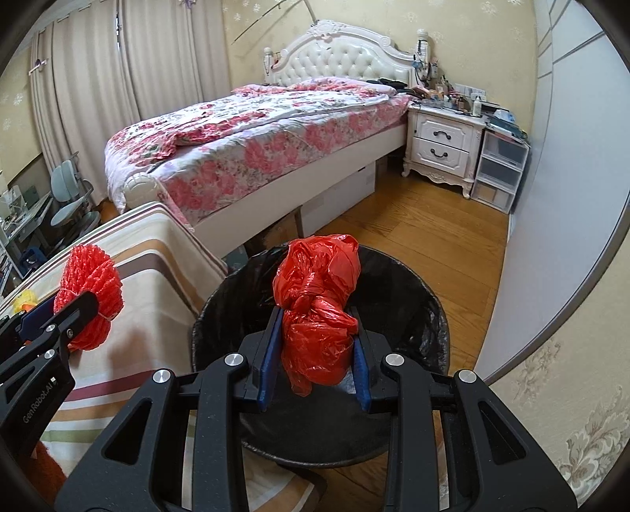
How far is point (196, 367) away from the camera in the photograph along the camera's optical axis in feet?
0.667

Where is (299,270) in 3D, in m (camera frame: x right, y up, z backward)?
(-0.008, -0.007, -0.113)

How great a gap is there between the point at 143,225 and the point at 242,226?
53.2 cm

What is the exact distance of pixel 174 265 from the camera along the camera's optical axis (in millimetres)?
279

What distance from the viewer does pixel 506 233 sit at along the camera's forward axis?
3.687ft

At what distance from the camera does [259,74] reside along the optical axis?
2.366 metres

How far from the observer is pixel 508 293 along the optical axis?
67.8 cm

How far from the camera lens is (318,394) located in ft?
0.922

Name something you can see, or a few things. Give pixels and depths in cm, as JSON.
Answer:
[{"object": "black-lined bin", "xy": [428, 315], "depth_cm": 24.0}]

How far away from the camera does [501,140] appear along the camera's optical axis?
1.052 meters

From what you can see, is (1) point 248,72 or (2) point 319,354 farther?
(1) point 248,72

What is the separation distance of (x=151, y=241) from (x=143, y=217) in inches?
3.39

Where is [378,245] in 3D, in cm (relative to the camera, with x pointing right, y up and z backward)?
(30.3, 4.5, -114.2)

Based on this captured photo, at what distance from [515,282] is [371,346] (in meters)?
0.872

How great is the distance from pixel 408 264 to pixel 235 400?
106.2 centimetres

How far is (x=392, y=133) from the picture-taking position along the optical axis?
4.384 feet

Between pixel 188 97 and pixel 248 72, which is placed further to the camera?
pixel 248 72

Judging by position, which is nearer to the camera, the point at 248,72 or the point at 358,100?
the point at 358,100
